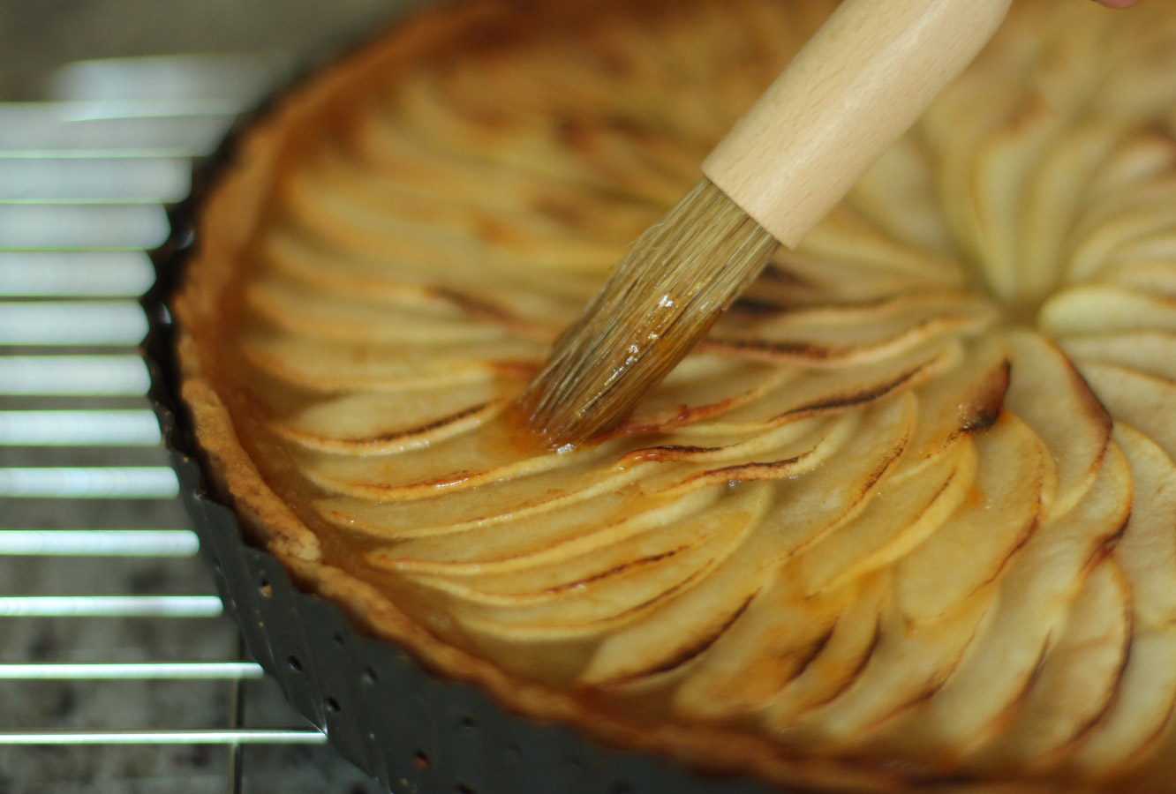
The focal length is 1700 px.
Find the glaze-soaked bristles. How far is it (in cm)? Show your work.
Pixel: (645, 316)
Edges: (540, 433), (742, 210)
Size in pixels = √((742 − 540)² + (433 − 210)²) = 301 px
True size ≈ 3.9 cm
Depth = focal length × true size ÷ size in pixels = 1700 × 3.9 ÷ 301 = 22.0 cm
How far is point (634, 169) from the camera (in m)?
0.277
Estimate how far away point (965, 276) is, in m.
0.254
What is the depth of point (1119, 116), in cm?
26.9
